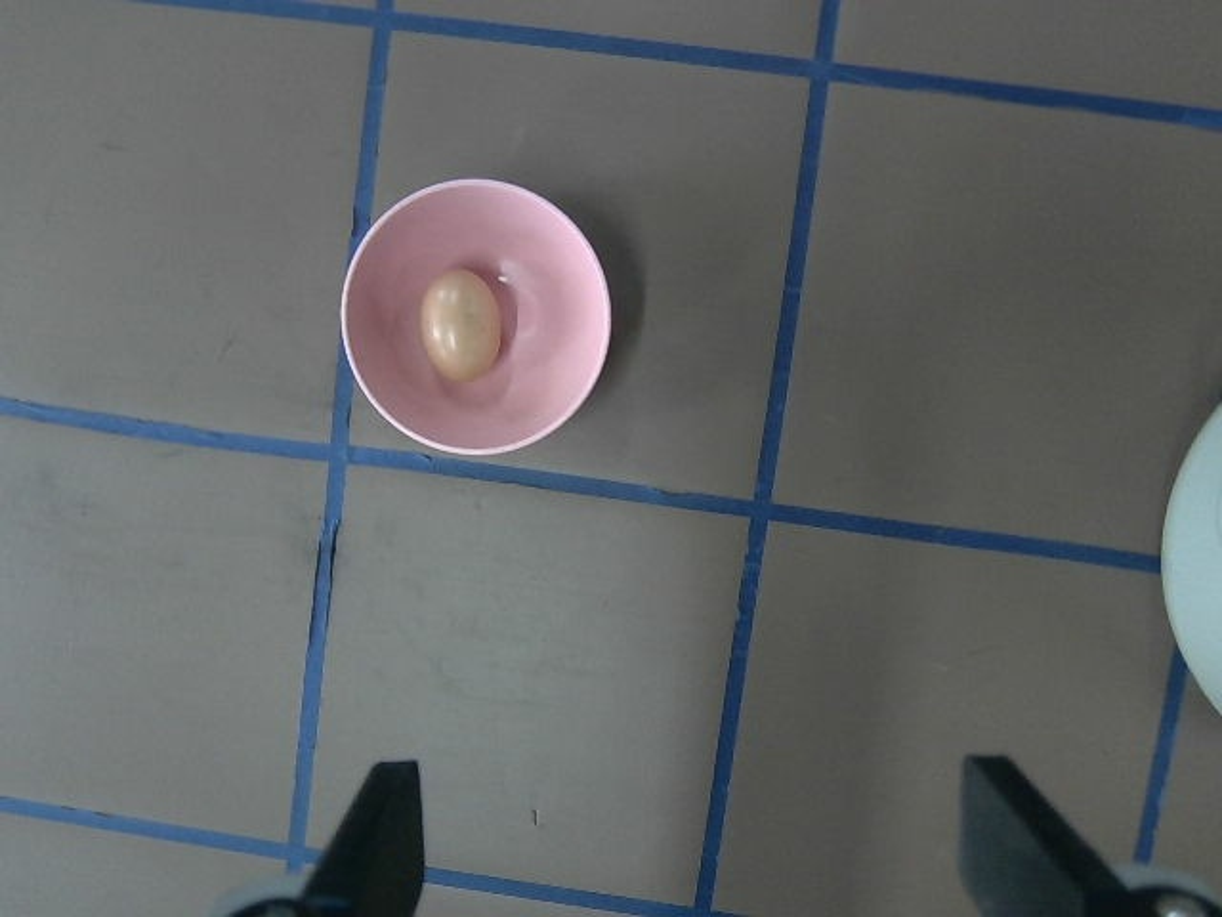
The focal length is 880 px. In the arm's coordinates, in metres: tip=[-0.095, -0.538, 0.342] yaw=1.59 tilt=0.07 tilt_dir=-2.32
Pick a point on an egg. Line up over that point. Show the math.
Egg: pixel (461, 314)
Going straight down, the gripper lands at: (670, 530)
Error right in the picture ~ -0.108 m
Error up in the picture ~ 0.119 m
Picture right, in the arm's axes = (cos(yaw), sin(yaw)) = (cos(1.59), sin(1.59)) = (-0.019, 1.000)
Picture up, in the arm's axes = (-sin(yaw), cos(yaw)) = (-1.000, -0.019)
Move = error right * picture right + error up * picture up = -0.108 * (-0.019, 1.000) + 0.119 * (-1.000, -0.019) = (-0.117, -0.110) m
Goal = tip + move = (-0.095, -0.538) + (-0.117, -0.110) = (-0.212, -0.648) m
Distance to move = sqrt((-0.117)**2 + (-0.110)**2) = 0.161 m
Lined up to begin with (within 0.02 m)? 0.161 >= 0.02, so no
